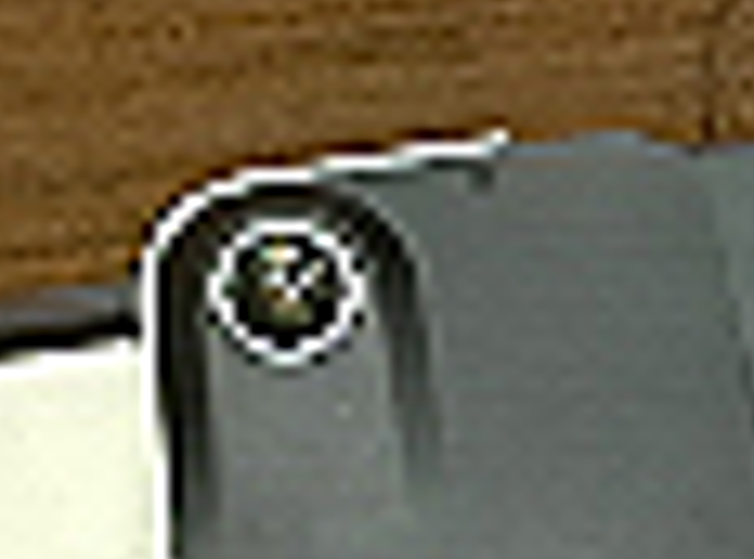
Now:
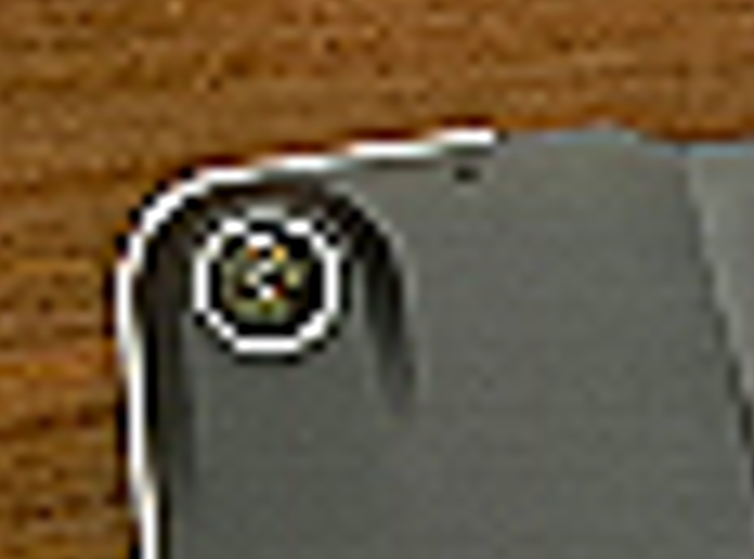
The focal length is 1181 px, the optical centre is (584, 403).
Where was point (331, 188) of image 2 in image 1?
[343, 194]
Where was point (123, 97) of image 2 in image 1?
[136, 101]
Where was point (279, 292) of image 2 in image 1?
[294, 295]
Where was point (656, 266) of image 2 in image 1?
[672, 273]
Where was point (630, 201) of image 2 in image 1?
[646, 207]
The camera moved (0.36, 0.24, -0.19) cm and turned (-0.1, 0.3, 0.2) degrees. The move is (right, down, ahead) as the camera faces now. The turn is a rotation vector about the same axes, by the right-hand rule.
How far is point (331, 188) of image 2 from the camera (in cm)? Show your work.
In image 1: (343, 194)
Lens distortion: small
Without the rotation = (343, 194) rotated by (0.1, -0.3, -0.2) degrees = (336, 193)
Disparity in x = 336 - 331 = 5 px, too small to triangulate
Depth by eye ~ 47.3 cm
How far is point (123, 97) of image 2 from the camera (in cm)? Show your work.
In image 1: (136, 101)
Lens distortion: small
Without the rotation = (136, 101) rotated by (0.1, -0.3, -0.2) degrees = (128, 100)
Disparity in x = 128 - 123 = 5 px, too small to triangulate
Depth by eye ~ 71.7 cm
